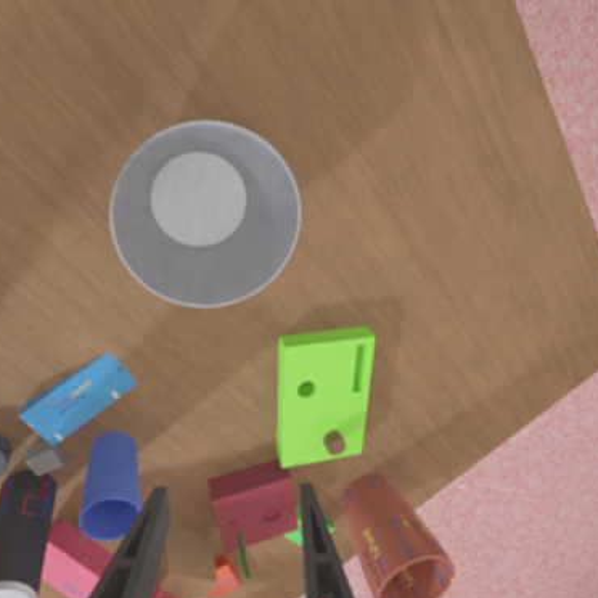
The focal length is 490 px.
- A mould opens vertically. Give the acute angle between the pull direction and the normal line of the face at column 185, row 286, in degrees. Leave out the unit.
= 70
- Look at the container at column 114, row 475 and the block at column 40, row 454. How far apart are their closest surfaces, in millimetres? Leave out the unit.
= 22
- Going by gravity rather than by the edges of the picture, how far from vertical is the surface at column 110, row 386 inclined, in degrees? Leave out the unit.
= 79
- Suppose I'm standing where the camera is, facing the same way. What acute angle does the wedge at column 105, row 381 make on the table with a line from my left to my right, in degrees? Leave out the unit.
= 27
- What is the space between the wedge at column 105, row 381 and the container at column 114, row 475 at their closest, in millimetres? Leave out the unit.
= 29
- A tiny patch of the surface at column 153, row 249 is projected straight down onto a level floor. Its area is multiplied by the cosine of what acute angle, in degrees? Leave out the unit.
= 61
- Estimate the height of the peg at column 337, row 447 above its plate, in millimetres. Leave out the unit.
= 16
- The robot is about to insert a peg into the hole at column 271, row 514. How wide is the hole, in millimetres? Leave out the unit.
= 23
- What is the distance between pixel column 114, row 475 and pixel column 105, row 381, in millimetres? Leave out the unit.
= 88
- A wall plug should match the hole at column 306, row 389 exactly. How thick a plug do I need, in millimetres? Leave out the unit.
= 22
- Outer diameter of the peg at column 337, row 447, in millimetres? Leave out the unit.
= 23
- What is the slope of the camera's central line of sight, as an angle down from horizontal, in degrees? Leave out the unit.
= 60
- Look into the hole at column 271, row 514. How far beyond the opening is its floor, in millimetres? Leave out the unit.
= 6
